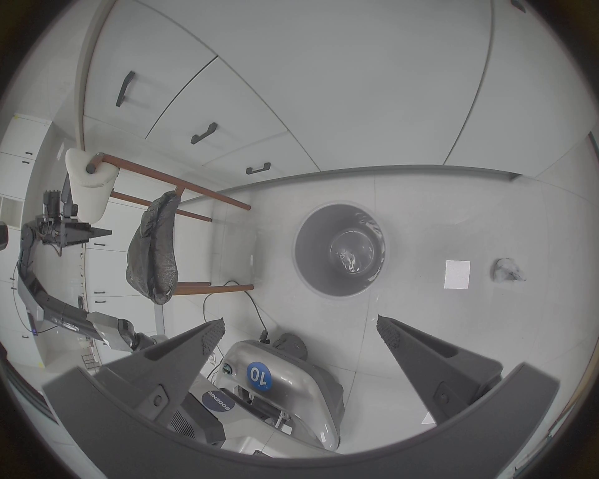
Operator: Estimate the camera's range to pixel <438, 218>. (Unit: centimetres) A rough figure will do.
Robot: 45 centimetres
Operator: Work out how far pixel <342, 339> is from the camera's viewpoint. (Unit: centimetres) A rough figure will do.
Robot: 55 centimetres
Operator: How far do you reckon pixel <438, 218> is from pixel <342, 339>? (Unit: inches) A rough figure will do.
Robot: 22 inches
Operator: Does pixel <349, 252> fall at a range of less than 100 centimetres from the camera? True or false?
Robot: true
